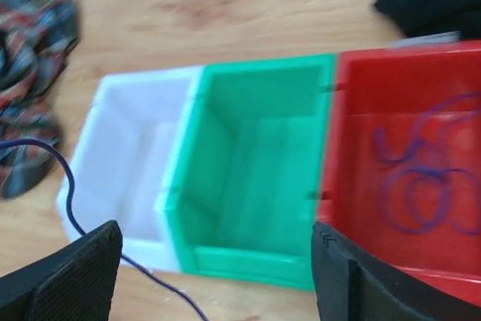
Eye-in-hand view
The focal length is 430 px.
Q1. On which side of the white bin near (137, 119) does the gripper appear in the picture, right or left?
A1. Right.

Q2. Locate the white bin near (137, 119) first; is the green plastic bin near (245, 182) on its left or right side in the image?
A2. Right.

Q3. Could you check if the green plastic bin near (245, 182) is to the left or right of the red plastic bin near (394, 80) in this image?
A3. Left.

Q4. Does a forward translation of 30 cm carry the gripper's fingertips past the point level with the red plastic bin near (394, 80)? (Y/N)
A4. Y.

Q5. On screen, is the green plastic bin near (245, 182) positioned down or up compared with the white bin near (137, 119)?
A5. Down.

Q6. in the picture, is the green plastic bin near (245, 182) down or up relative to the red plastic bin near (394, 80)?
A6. Down.

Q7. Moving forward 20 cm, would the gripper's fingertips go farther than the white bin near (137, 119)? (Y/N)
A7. N.

